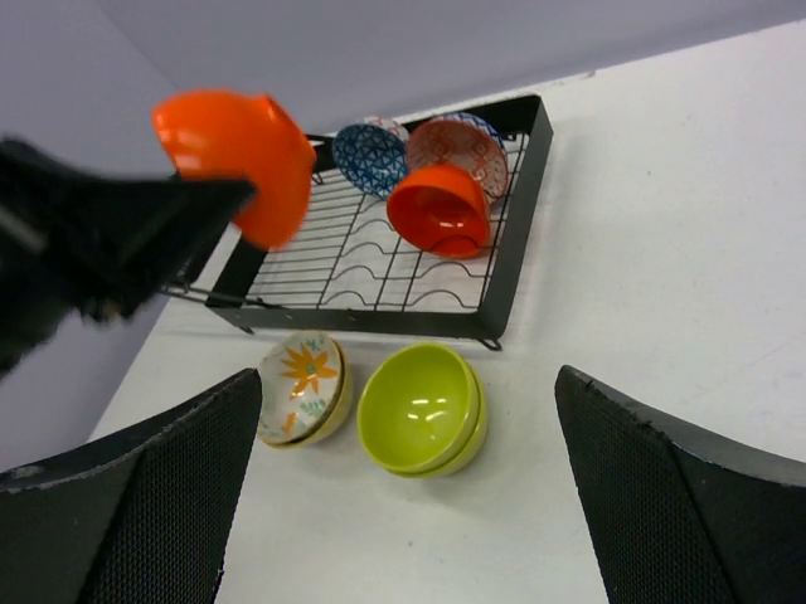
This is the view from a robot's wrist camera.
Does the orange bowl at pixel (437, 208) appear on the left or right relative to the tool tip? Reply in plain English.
To reach the orange bowl at pixel (437, 208), the hand has to go right.
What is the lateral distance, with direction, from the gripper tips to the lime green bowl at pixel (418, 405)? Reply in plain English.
The arm's lateral step to align the jaws with the lime green bowl at pixel (418, 405) is 0.6 cm right.
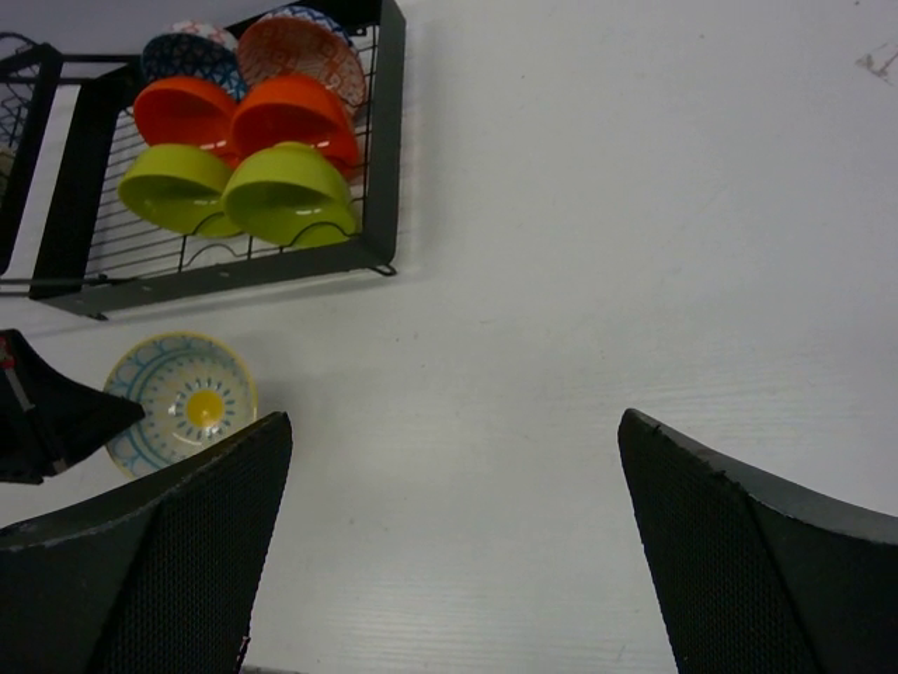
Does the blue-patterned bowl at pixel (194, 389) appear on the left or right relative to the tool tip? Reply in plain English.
To reach the blue-patterned bowl at pixel (194, 389), the hand has to go left.
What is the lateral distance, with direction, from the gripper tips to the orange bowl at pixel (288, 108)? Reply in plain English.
The arm's lateral step to align the jaws with the orange bowl at pixel (288, 108) is 14.2 cm left.
